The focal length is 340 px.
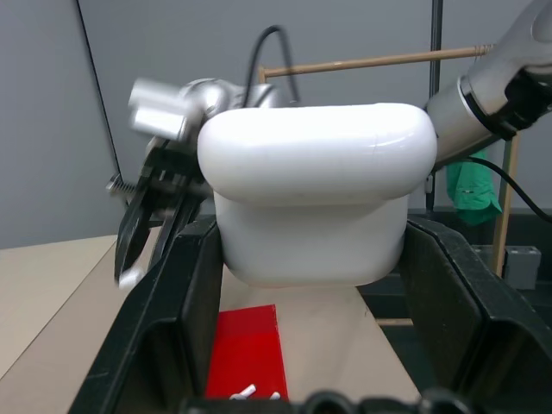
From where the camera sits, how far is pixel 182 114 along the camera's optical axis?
215 millimetres

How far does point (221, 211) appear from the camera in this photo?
3.41 inches

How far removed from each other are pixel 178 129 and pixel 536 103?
0.924ft

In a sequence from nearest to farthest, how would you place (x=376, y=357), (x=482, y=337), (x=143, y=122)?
(x=482, y=337) → (x=143, y=122) → (x=376, y=357)

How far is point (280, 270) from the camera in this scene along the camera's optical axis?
0.090 metres

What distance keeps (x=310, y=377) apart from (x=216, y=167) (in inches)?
10.22

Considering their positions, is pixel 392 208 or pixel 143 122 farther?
pixel 143 122

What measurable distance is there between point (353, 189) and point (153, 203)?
0.209 metres

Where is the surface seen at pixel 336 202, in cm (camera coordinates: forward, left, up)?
(7.7, -1.4, 0.2)

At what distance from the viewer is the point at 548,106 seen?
27.2 cm

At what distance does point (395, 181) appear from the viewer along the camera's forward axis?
0.071 meters

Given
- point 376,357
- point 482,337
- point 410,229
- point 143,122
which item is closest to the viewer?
point 482,337

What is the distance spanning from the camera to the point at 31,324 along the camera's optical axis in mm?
420

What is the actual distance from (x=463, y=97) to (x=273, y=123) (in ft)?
0.975

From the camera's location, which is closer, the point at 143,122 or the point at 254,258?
the point at 254,258

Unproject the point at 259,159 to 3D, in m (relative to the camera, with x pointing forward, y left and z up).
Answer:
(0.070, 0.003, 0.010)

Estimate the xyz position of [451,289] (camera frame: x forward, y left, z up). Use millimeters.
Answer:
(66, -35, -16)

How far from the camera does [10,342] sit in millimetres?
388

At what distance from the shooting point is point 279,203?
0.252ft

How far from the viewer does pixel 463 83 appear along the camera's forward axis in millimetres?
306

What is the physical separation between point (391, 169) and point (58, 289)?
56.9 cm

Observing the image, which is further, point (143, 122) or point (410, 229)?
point (143, 122)

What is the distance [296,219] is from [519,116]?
292 mm
